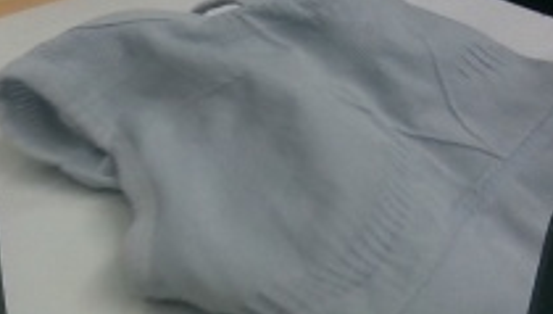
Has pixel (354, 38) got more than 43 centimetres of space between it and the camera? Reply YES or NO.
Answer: NO.
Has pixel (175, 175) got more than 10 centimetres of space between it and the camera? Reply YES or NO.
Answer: YES.
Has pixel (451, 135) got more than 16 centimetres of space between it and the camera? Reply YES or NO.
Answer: YES.
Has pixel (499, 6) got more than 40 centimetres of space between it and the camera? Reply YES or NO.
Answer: YES.
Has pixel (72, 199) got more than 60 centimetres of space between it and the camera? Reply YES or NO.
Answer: NO.
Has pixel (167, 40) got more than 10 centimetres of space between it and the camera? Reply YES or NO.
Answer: YES.
